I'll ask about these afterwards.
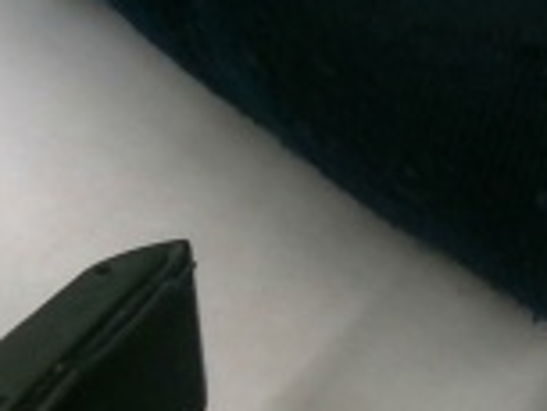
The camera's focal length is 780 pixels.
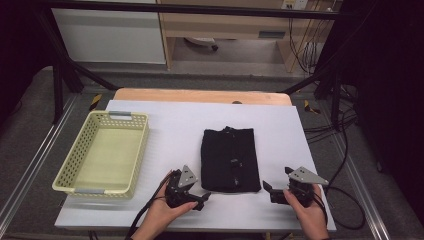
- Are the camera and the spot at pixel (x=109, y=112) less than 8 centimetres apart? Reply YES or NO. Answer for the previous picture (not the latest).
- NO
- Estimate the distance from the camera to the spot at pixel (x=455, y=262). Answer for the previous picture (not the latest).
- 13.5 centimetres
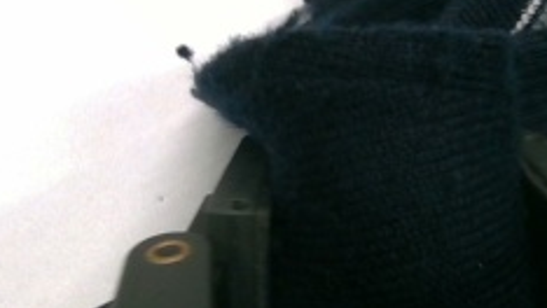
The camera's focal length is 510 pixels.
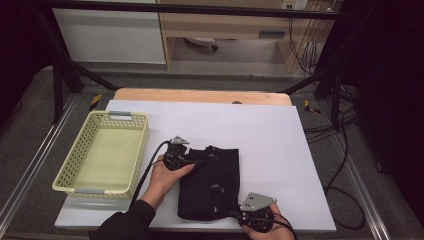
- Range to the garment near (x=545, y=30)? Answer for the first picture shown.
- 10.4 centimetres
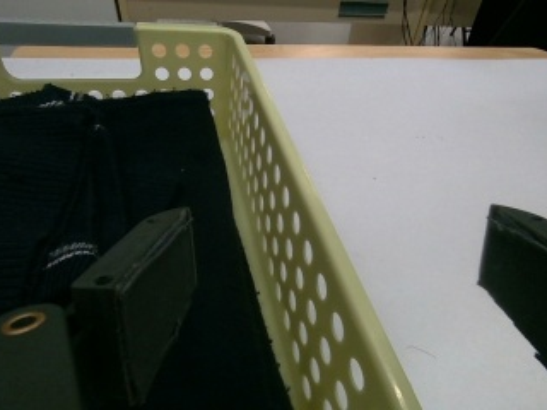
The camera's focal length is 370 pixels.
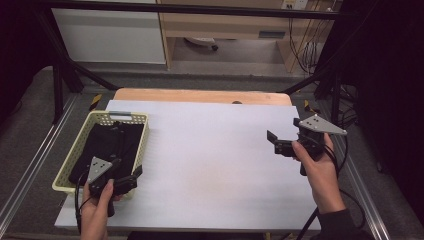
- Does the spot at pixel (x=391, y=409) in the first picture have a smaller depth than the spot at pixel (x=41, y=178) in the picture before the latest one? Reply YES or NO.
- YES
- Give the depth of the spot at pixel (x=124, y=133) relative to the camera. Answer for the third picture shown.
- 12.6 centimetres
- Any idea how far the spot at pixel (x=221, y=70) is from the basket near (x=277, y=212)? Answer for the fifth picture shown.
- 14.2 centimetres
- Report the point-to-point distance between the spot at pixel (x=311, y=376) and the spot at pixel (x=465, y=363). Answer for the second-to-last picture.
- 9.3 centimetres
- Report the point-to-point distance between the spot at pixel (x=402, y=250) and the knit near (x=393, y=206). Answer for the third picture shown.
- 0.7 centimetres
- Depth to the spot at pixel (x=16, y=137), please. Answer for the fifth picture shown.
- 19.2 centimetres
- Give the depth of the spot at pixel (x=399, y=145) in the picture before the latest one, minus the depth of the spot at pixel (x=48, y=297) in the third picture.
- 20.8 centimetres
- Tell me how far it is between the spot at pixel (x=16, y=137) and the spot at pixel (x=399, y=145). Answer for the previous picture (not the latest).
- 27.0 centimetres
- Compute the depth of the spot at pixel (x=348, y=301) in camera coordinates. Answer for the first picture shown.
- 13.5 centimetres
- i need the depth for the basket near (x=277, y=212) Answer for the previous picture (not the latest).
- 17.0 centimetres
